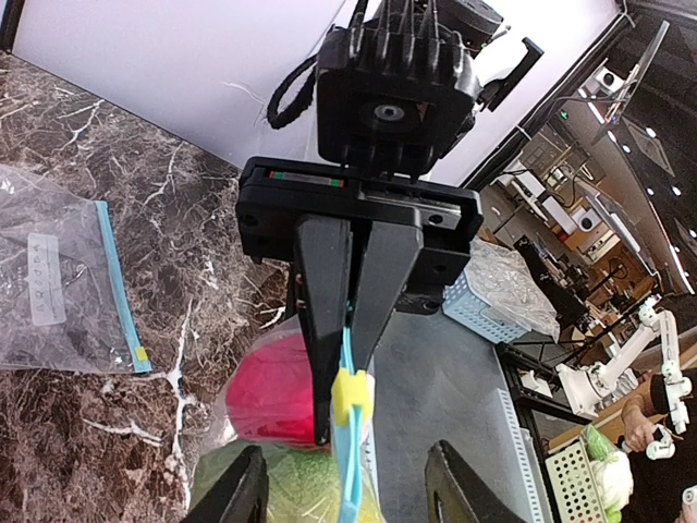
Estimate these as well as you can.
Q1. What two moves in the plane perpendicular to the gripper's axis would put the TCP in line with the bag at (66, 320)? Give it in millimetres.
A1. left 255mm, down 75mm

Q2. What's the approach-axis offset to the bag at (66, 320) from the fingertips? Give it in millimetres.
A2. 170mm

